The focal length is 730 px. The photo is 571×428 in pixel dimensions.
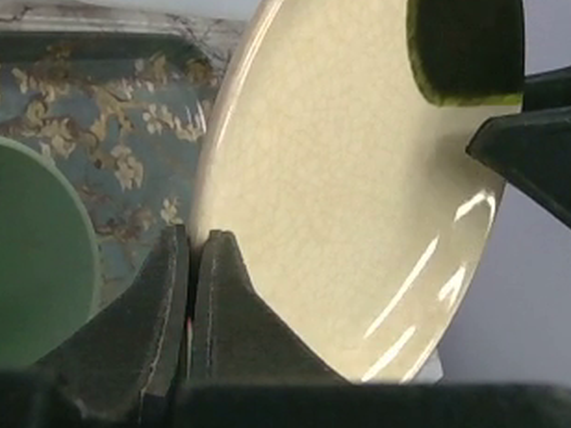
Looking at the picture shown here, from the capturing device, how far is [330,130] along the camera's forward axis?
190 millimetres

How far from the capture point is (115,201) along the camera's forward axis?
393 mm

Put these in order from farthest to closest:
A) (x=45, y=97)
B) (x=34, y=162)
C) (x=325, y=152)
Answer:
(x=45, y=97)
(x=34, y=162)
(x=325, y=152)

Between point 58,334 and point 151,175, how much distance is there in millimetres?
203

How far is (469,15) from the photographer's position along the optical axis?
0.213 metres

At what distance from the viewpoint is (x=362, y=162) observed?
0.206 meters

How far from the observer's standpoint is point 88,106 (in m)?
0.387

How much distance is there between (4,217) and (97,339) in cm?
16.3

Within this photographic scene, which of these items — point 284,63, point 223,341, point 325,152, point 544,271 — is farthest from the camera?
point 544,271

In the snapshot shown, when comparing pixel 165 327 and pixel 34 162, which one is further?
pixel 34 162

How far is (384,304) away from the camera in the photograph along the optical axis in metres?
0.232

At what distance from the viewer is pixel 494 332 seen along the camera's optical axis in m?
0.736

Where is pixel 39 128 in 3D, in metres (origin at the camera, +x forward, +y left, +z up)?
(0.357, 0.124, 0.043)

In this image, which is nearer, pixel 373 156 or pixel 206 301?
pixel 206 301

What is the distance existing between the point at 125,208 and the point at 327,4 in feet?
0.831

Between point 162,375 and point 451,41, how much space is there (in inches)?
6.41

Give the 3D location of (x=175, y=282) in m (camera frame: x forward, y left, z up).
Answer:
(0.114, 0.017, -0.011)

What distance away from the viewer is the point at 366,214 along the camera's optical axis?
215 mm

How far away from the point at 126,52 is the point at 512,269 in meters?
0.456

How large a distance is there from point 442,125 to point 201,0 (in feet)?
0.475

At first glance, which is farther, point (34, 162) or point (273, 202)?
point (34, 162)

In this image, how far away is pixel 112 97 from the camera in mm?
405

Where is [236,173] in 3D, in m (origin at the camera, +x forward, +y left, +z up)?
(0.162, 0.011, 0.009)
